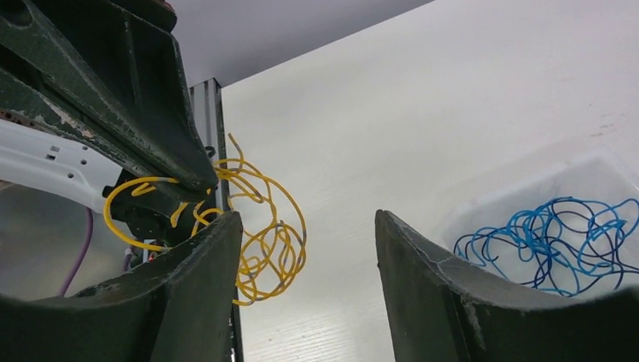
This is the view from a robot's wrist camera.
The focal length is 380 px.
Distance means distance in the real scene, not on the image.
**Question:** What's the spatial distance between the spot at pixel (38, 235) and the spot at pixel (502, 83)?
**Answer:** 74.6 cm

**Question:** How far away from the viewer does the spot at pixel (317, 206) sit?
**Answer:** 48.7 cm

**Question:** How far off is the spot at pixel (502, 83) from whoever took this picture?
**Answer:** 49.9 cm

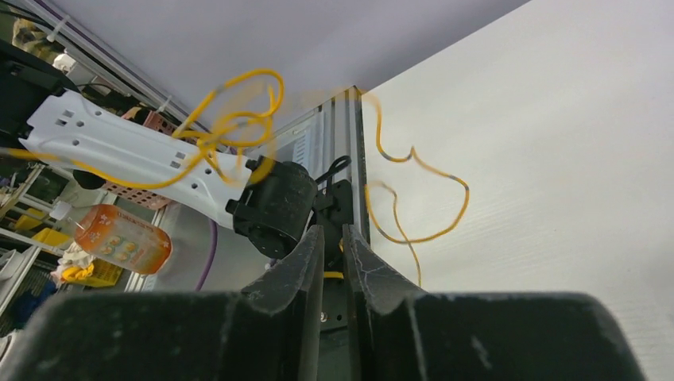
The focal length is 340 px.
**Question:** What's the spatial distance between the spot at pixel (180, 23) and the spot at pixel (582, 65)?
**Answer:** 53.9 cm

**Question:** How far away from the viewer does the spot at pixel (349, 23) sit?
**Answer:** 52.4 cm

**Question:** How far off is the spot at pixel (103, 36) from whoever took this picture?
**Answer:** 53.5 cm

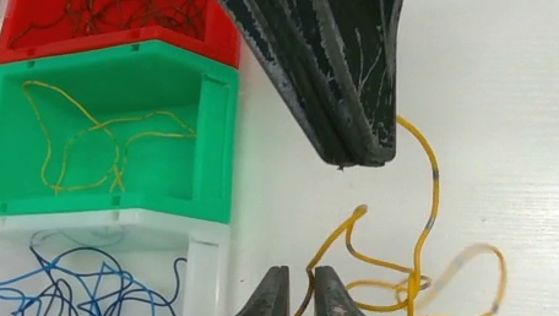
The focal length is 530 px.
**Question:** What's the spatial distance between the spot at pixel (326, 121) and the spot at pixel (365, 158)?
**Answer:** 1.1 cm

**Question:** How far away from the viewer does the spot at pixel (68, 136) sit?
**Answer:** 46.6 cm

**Question:** How far off is the spot at pixel (326, 121) from whoever took this picture?
**Answer:** 10.7 cm

